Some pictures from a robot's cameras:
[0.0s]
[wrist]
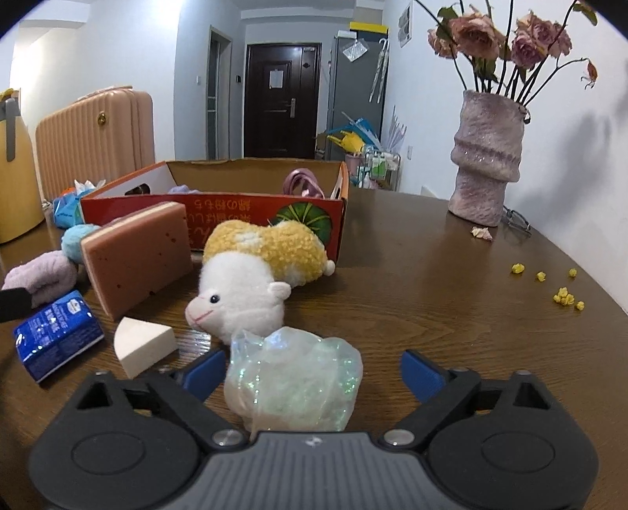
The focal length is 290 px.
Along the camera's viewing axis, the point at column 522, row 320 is 23.7 centimetres out.
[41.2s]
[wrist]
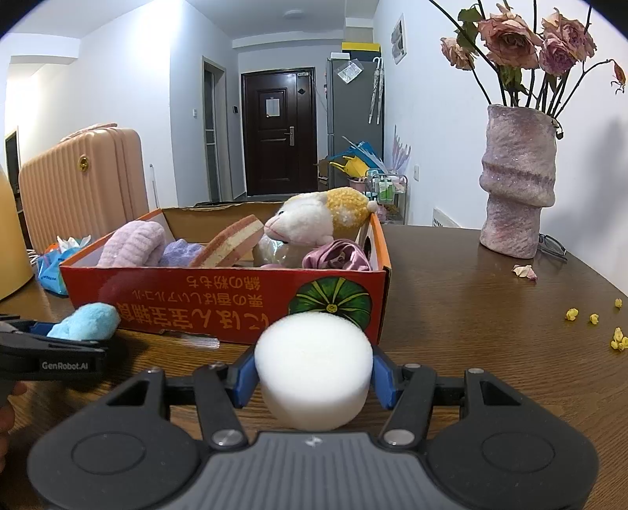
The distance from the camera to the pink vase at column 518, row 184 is 33.9 centimetres.
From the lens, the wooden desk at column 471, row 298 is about 29.5 centimetres away.
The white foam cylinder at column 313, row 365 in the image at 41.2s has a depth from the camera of 11.7 centimetres.
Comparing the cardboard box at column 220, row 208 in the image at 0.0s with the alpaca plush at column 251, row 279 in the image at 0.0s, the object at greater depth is the cardboard box.
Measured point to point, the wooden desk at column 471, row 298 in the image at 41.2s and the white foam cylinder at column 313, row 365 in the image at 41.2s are 25.1 centimetres apart.
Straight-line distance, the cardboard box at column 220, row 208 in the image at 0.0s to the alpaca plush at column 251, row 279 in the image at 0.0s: 12.3 centimetres.
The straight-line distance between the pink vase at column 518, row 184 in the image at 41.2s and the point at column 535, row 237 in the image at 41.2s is 10.1 centimetres.
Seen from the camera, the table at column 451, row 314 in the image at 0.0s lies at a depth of 24.3 centimetres.
